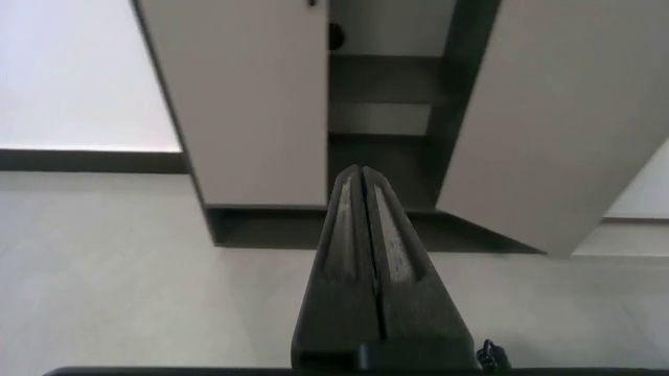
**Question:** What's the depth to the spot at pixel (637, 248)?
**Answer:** 69.5 cm.

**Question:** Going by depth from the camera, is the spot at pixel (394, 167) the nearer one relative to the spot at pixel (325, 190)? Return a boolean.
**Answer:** False

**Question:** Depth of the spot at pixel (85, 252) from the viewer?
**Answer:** 66.9 cm.

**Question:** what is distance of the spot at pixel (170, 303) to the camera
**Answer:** 59.0 cm.

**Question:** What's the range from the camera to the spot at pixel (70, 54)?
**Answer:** 65.8 cm.

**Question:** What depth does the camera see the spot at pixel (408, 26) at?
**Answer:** 60.5 cm.

